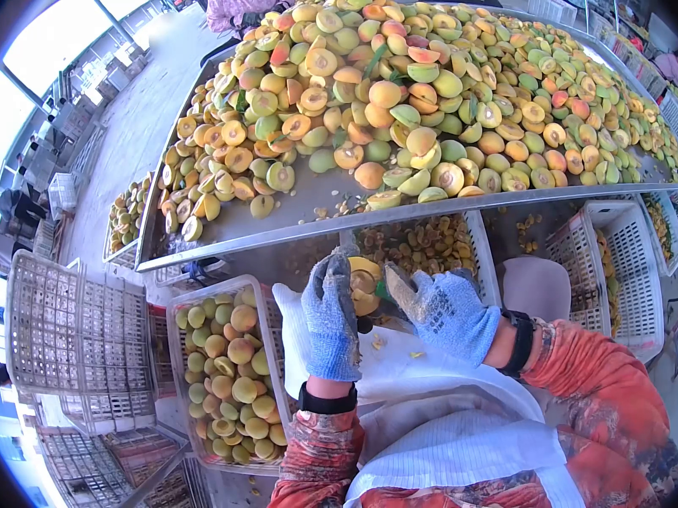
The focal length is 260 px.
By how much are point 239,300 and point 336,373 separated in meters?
0.49

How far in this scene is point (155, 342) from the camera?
0.67 meters

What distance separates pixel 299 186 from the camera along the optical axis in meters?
0.56

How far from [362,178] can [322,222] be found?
0.422 feet

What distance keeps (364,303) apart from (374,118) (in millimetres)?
382

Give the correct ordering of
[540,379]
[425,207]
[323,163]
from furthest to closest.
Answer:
[323,163]
[425,207]
[540,379]

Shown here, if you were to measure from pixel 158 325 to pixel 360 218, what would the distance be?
75.8 cm

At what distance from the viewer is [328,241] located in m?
0.93

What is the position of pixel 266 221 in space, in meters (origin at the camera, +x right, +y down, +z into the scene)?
(-0.157, -0.070, 0.547)

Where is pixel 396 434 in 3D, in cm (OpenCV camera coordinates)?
(7.3, 23.4, 27.2)

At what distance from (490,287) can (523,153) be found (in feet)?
1.05

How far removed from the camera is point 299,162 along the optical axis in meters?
0.58

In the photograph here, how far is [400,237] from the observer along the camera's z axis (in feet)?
2.33

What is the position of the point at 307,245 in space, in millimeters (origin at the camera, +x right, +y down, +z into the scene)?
(-112, -28, 910)

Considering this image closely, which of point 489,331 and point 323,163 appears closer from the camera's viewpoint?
point 489,331

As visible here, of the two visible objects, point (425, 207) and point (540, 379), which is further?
point (425, 207)

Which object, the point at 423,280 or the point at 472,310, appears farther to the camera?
the point at 423,280

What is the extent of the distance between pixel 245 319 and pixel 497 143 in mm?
728

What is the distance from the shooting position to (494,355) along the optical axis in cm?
21.5

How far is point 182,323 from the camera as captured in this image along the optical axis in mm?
677

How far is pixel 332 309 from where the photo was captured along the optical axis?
24.7 centimetres

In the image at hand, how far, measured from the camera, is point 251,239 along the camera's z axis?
1.589ft

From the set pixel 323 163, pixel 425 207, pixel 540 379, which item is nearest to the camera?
pixel 540 379
